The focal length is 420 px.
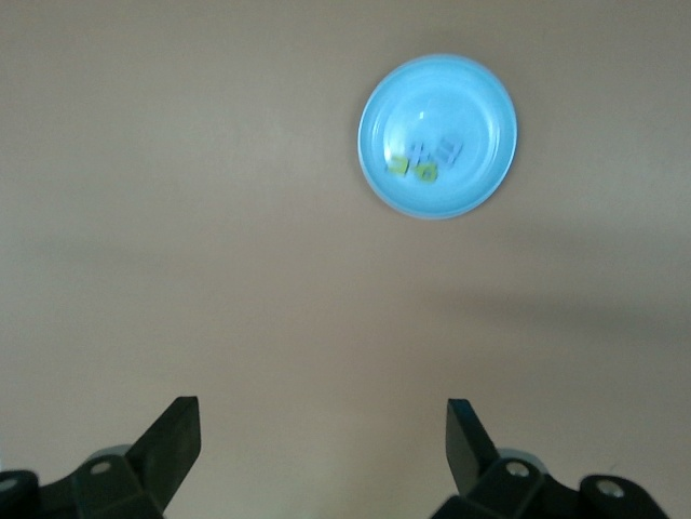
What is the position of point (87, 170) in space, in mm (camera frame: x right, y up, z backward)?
(-403, 145, -641)

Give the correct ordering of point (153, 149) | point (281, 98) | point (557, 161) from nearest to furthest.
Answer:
point (557, 161)
point (281, 98)
point (153, 149)

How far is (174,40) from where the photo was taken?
0.586 m

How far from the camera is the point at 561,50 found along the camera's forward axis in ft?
1.697

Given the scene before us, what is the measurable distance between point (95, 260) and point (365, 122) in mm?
480

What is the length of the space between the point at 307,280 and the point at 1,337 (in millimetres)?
561

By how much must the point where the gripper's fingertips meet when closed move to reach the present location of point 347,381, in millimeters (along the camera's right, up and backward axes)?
(8, -117, -478)

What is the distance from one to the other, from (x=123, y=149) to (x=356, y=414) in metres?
0.538

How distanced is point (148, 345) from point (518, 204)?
608mm

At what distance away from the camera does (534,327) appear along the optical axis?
1.919 feet

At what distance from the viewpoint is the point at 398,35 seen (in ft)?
1.779

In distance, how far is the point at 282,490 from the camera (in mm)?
696

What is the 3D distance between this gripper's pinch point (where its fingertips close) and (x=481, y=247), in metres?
0.462

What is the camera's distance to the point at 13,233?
680 mm

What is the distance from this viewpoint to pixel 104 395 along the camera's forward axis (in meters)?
0.714

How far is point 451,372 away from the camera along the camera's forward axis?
0.615m

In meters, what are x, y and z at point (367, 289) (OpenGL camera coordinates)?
(0.027, -0.036, -0.610)

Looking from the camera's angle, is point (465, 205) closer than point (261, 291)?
Yes

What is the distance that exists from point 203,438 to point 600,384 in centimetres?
62.4

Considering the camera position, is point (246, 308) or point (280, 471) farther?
point (280, 471)

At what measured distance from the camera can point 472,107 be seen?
21.11 inches

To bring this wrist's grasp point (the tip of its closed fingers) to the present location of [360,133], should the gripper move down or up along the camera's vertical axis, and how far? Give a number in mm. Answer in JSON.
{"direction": "up", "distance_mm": 233}

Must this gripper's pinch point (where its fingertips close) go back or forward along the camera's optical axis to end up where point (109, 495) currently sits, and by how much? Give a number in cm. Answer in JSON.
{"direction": "back", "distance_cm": 7.2}

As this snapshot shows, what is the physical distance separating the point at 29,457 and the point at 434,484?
28.63 inches

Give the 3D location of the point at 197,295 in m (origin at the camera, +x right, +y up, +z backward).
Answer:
(-0.237, -0.049, -0.653)

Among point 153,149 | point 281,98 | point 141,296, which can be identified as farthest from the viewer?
point 141,296

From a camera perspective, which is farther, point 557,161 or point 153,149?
point 153,149
